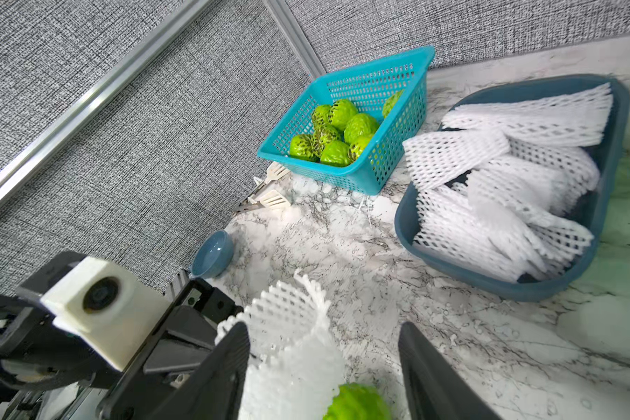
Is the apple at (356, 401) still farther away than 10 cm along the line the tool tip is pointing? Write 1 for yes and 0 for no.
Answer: 0
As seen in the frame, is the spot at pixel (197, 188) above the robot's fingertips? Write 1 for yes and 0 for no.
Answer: 1
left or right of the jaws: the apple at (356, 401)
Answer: Right
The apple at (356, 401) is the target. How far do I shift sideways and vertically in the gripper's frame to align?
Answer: Right 2.6 cm, then down 16.1 cm
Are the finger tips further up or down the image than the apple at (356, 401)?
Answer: Up
